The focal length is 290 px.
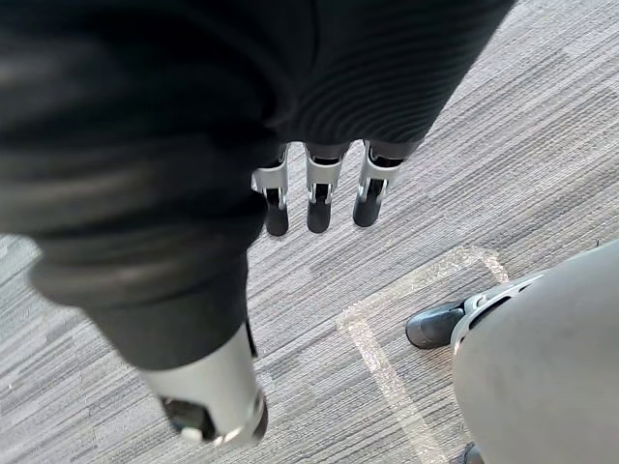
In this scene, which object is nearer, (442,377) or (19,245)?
(442,377)

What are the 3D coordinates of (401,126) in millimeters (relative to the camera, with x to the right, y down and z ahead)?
(30, -34, 85)

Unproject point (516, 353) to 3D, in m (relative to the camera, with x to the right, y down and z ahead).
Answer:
(0.120, 0.061, 0.160)

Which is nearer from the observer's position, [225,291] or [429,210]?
[225,291]

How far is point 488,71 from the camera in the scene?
1.949 ft

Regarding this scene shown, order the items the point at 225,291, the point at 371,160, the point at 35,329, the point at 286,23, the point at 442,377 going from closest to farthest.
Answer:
the point at 286,23
the point at 225,291
the point at 371,160
the point at 442,377
the point at 35,329

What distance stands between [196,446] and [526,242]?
77.8 cm

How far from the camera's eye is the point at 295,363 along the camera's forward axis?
604 mm

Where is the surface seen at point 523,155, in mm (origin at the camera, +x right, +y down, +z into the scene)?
(420, -166, 546)

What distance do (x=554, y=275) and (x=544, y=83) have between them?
1.985ft

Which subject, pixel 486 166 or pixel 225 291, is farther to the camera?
pixel 486 166

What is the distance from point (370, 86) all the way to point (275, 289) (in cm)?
60.3

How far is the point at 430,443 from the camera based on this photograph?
505mm

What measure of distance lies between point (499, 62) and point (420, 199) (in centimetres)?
32.7

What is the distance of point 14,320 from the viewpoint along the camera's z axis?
941 millimetres

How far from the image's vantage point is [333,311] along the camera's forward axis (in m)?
0.599

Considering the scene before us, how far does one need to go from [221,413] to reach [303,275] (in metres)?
0.564

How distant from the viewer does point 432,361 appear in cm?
52.8

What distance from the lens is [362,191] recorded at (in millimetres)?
152

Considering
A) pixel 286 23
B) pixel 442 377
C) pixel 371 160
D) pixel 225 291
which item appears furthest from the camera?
pixel 442 377

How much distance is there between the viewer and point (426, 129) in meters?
0.093

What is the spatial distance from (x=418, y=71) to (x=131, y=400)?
0.887 metres

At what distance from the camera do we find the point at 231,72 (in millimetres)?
44
